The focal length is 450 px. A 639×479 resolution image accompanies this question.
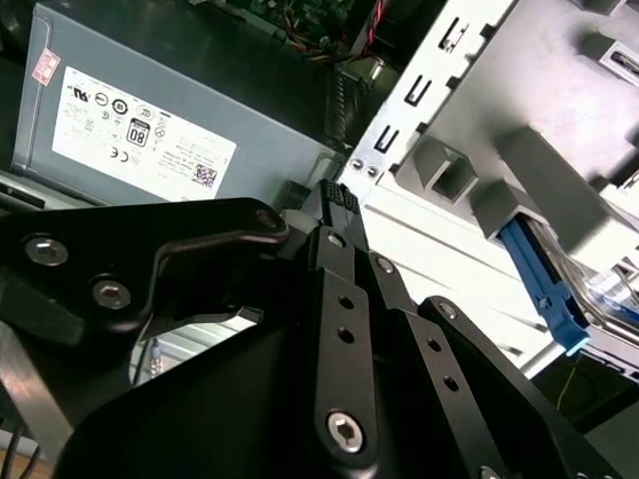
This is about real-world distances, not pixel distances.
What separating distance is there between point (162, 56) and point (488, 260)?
0.34m

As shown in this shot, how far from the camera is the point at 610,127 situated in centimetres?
34.7

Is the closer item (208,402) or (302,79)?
(208,402)

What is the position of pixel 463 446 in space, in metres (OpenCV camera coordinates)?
(0.022, 0.032, 0.070)

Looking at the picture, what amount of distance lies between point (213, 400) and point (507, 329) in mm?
464

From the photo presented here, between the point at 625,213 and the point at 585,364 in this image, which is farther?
the point at 585,364

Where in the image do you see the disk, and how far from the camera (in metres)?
(580, 301), 0.276 metres

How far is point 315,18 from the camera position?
298mm

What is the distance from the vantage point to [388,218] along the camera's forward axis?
406 mm

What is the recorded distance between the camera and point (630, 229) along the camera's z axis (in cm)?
23.8

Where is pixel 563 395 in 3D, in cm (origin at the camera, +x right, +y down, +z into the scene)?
(93.6, 59.9, 175.3)

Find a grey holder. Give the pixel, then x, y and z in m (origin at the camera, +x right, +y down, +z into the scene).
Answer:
(534, 162), at (0.151, -0.054, 0.322)

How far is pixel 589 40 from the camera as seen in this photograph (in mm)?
314

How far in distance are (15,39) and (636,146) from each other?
0.47m

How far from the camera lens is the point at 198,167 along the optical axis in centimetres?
20.9

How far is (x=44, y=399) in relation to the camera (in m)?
0.06

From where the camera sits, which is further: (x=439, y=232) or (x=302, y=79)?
(x=439, y=232)

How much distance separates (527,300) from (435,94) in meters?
0.34

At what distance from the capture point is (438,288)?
44.8 centimetres
